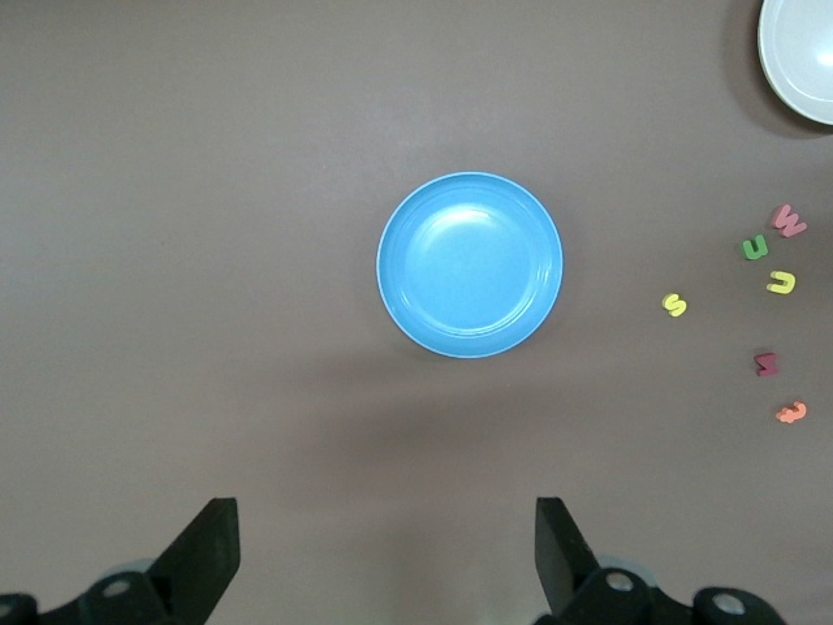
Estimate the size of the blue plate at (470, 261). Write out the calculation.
Real size ≈ 19.7 cm
Edges: (469, 172), (469, 357)
Size in the image = 357 - 172 = 185 px
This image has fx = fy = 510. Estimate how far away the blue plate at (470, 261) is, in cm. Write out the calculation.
Distance = focal length × real size / size in the image = 510 × 19.7 / 185 = 54.3 cm
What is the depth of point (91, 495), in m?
0.608
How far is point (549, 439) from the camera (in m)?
0.592
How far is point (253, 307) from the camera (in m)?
0.568
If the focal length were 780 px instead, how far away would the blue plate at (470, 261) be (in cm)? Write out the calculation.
Distance = focal length × real size / size in the image = 780 × 19.7 / 185 = 83.1 cm
